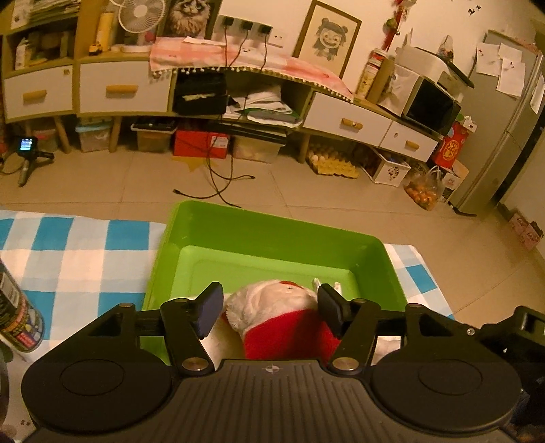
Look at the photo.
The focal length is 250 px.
Give me the depth of the spot at [285, 209].
Answer: About 37.5 inches
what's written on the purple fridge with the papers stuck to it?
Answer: it's grey, not purple, and the writing isn't readable
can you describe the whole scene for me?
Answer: a black gripper is reaching over a bin that sits on a table with a checked cloth. behind it is a tiled floor and a row of white-drawer furniture with containers and boxes stored underneath. a framed bear picture, a small fan and a fridge-like appliance with papers on it are also in view.
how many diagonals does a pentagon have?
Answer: a pentagon has five diagonals.
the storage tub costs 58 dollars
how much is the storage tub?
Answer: 58 dollars
Please compare the blue-and-white checked cloth located at [78, 252] and the low cabinet located at [116, 89] and say which is nearer to the camera.
Answer: The blue-and-white checked cloth
The spot at [382, 146] nearer to the lens than the spot at [259, 97]? True or false?
Answer: False
Tell me the distance from the camera to the green bin located at [273, 235].
Answer: About 11.7 inches
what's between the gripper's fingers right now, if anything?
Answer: there's a soft-looking red and pale patterned item between the fingers, though it's hard to tell if they're actually gripping it.
